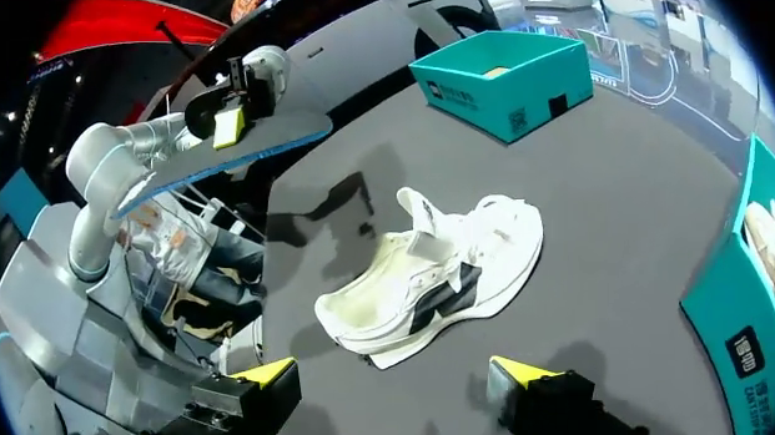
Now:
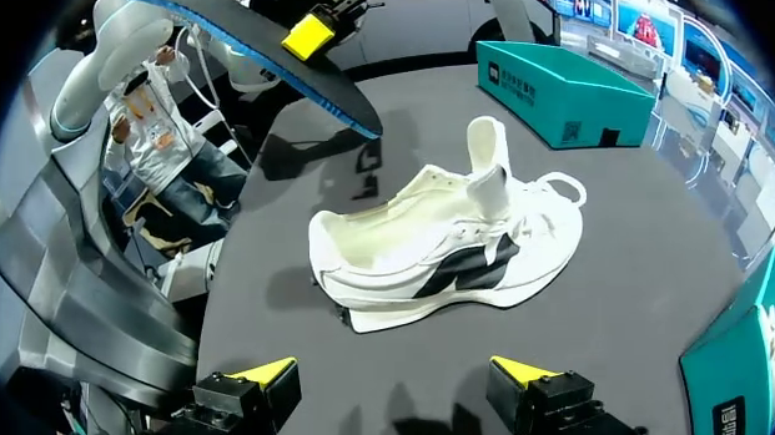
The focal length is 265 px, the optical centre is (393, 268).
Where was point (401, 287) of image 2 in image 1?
[397, 330]
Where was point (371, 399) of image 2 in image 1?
[405, 416]
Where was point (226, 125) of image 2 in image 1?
[228, 209]
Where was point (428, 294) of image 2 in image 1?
[421, 328]
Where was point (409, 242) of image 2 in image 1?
[391, 296]
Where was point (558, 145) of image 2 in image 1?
[512, 137]
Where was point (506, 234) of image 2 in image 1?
[463, 264]
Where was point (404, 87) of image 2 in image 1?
[368, 131]
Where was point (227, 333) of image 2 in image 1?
hidden
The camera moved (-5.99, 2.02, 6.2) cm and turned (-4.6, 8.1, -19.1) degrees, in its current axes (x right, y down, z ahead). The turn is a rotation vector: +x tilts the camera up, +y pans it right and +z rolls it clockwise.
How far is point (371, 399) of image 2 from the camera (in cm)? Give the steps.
Same point in image 1: (405, 416)
Lens distortion: too large to triangulate
Estimated depth ≈ 22.9 cm
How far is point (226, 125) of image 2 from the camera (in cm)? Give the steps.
Same point in image 1: (228, 209)
Lens distortion: too large to triangulate
Estimated depth ≈ 163.0 cm
